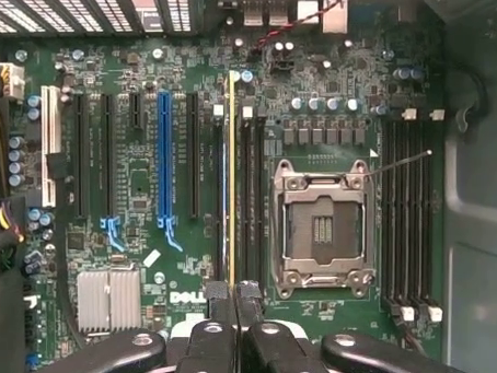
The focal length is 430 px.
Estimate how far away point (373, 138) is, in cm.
32.2
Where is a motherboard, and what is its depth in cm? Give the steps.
Position in the image: (295, 193)
Opposite edges: (14, 189), (442, 181)
Apparent size = √((442 − 14)² + (189 − 181)²) = 428 px
True size ≈ 32.2 cm
Depth = focal length × true size / apparent size = 430 × 32.2 / 428 = 32.4 cm
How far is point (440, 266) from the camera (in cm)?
32.4
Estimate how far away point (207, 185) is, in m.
0.321
